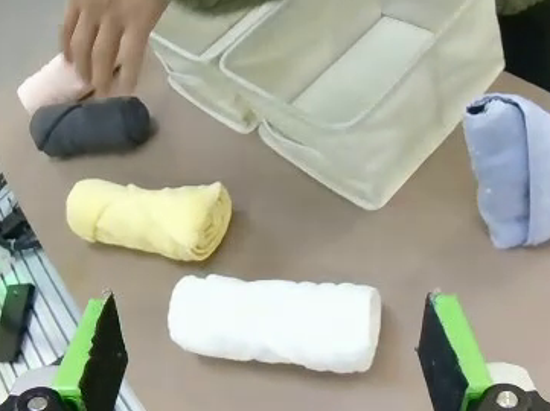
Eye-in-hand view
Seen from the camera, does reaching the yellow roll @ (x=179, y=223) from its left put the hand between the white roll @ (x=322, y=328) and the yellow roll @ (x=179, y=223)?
No.
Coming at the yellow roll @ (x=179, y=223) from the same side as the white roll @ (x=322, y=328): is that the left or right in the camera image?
Right.
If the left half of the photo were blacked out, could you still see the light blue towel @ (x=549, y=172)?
Yes.
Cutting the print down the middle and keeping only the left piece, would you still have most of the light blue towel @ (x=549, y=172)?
No.
